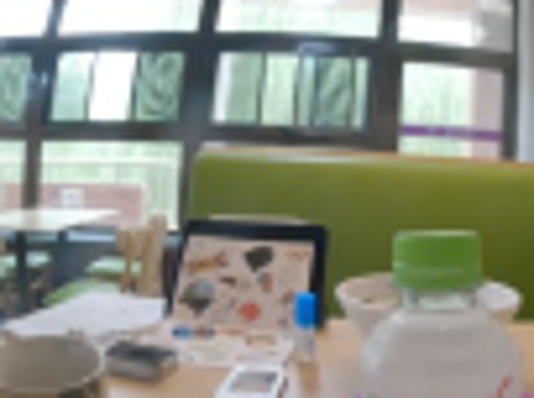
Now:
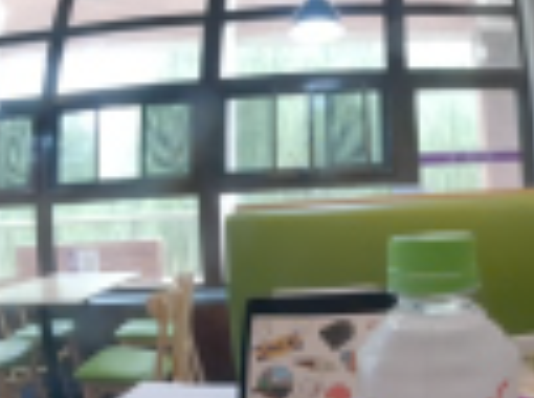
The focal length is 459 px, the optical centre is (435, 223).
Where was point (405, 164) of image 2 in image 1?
[385, 132]
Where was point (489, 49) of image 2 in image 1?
[486, 30]
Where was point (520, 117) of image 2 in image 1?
[506, 98]
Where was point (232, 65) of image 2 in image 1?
[233, 21]
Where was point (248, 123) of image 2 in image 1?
[239, 77]
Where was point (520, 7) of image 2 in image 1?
out of view
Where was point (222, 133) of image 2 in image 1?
[212, 85]
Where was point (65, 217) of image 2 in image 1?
[55, 157]
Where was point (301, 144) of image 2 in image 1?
[287, 102]
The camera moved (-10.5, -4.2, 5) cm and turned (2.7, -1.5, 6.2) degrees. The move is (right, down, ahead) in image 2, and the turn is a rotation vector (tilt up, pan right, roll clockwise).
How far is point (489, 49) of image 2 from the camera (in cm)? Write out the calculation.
Same point in image 1: (486, 30)
Lens distortion: too large to triangulate
Estimated depth ~ 310.7 cm
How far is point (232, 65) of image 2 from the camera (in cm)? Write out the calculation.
Same point in image 1: (233, 21)
Lens distortion: too large to triangulate
Estimated depth ~ 273.3 cm
